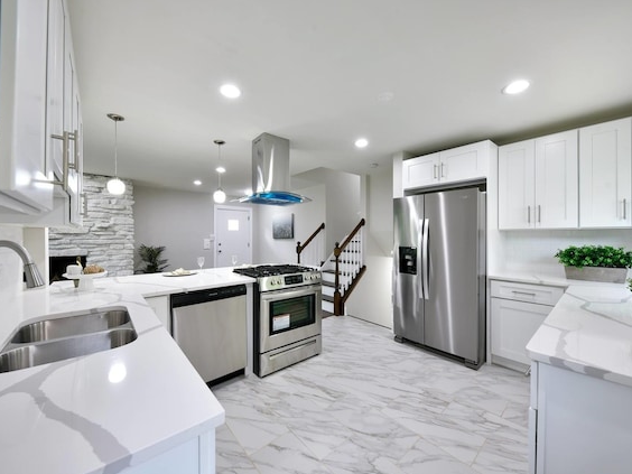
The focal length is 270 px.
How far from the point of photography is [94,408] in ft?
2.09

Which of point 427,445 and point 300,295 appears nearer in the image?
point 427,445

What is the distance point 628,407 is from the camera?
0.83 m

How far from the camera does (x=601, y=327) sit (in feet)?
3.93

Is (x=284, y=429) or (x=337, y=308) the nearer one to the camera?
(x=284, y=429)

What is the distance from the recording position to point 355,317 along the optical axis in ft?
14.5

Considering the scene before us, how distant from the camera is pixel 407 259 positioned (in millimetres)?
3123

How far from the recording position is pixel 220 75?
1787 millimetres

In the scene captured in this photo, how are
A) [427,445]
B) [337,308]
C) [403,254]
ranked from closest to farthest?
[427,445]
[403,254]
[337,308]

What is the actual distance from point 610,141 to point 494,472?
266 centimetres

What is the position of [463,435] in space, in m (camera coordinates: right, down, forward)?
(0.97, 1.30, 1.76)

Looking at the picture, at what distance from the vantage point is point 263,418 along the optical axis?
1925 mm

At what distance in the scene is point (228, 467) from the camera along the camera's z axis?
4.97ft

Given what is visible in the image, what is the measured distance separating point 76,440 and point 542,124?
3655 millimetres

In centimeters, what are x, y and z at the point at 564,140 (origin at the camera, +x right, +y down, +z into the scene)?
(226, -88, 244)

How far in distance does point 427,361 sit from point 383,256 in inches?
70.5

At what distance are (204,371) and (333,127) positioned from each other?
97.0 inches

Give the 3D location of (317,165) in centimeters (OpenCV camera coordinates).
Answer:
(3, -108, 404)

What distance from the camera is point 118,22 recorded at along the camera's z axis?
1353mm

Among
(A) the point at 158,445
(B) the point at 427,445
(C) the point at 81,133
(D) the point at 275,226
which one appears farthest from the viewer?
(D) the point at 275,226

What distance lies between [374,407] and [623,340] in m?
1.54

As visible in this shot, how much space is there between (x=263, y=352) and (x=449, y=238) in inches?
85.1

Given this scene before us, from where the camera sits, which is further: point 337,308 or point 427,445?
point 337,308
